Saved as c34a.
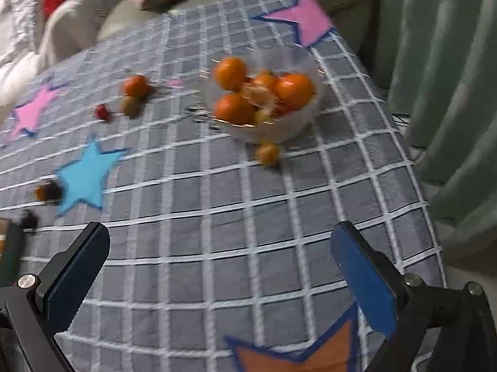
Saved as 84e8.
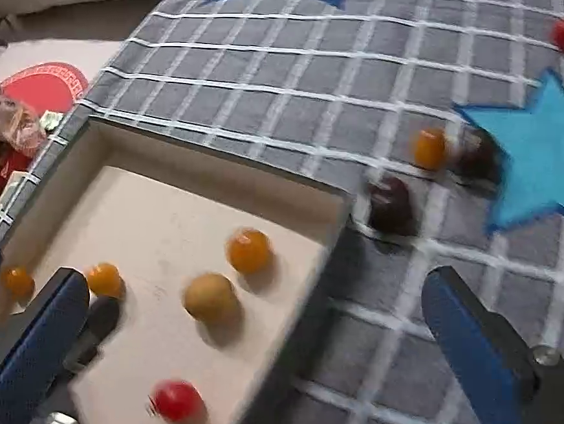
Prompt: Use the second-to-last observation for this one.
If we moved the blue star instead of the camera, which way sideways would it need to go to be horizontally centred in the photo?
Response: right

